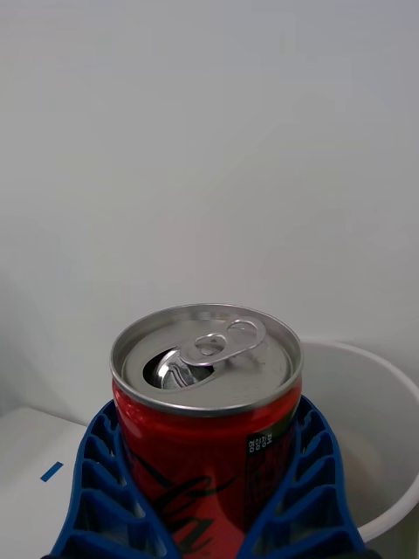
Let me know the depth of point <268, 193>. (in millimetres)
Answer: 307 millimetres
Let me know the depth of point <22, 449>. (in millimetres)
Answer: 649 millimetres
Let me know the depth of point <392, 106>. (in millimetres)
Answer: 237 millimetres
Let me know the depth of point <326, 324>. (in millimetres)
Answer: 322 millimetres
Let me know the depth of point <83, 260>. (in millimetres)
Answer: 479 millimetres
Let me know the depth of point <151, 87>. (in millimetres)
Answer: 325 millimetres
